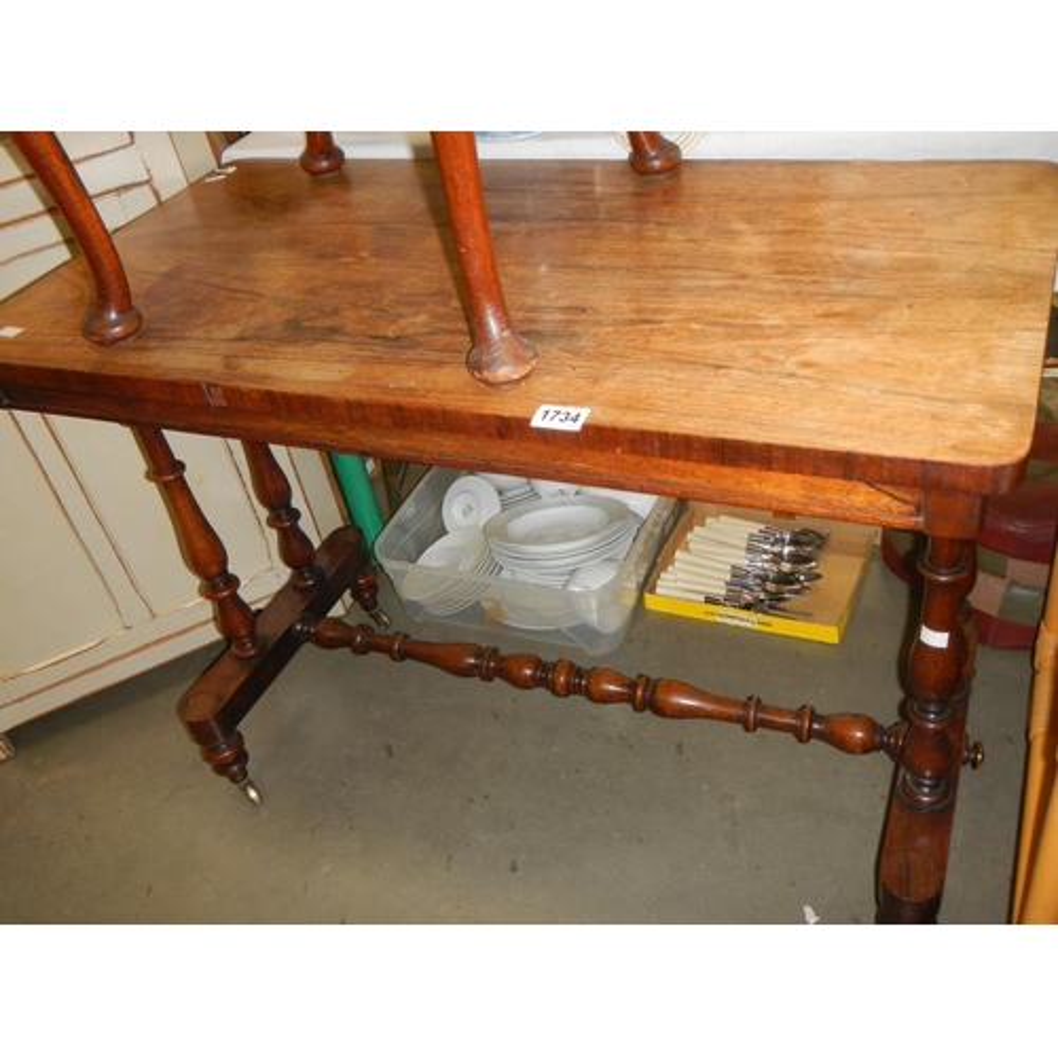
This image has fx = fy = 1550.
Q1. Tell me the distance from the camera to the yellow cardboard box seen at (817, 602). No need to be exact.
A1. 236 cm

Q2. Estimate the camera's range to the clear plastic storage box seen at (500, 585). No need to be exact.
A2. 232 cm

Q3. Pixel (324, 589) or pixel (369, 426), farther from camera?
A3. pixel (324, 589)

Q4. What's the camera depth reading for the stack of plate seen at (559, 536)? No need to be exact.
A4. 237 cm

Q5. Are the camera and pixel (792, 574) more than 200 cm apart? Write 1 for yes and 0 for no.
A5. 1

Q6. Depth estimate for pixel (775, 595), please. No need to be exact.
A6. 237 cm

